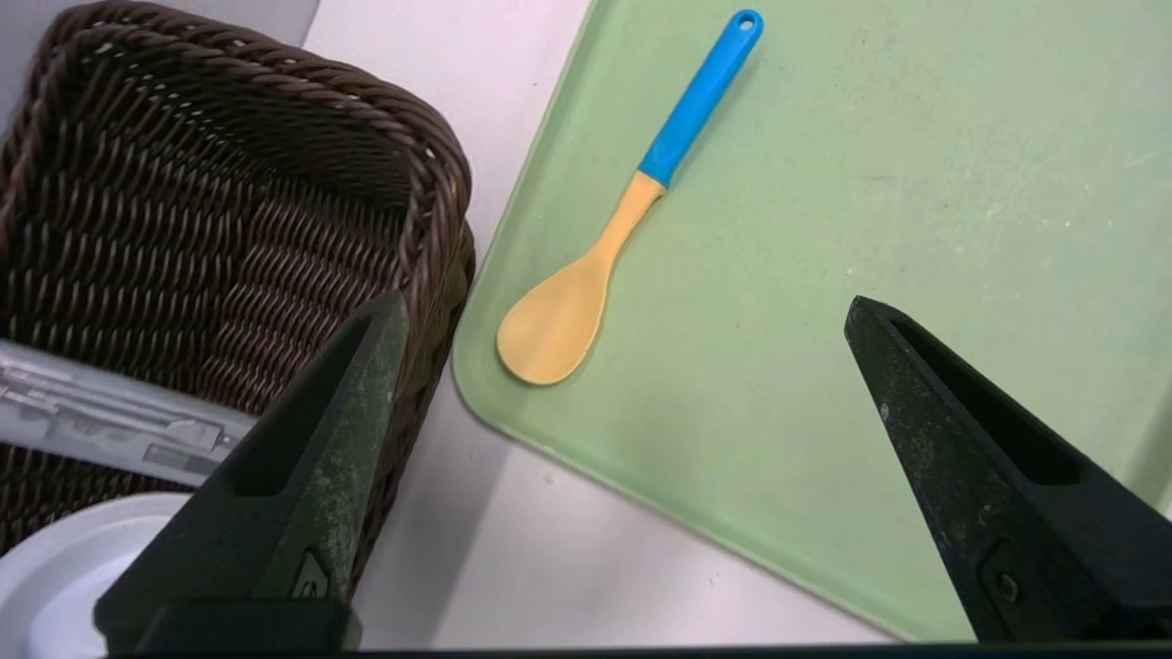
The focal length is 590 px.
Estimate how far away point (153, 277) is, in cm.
28.8
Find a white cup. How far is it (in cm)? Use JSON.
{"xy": [55, 567], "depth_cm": 25.1}
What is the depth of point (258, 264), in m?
0.314
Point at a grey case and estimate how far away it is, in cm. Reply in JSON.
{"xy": [111, 415], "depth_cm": 24.0}
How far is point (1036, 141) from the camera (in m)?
0.218
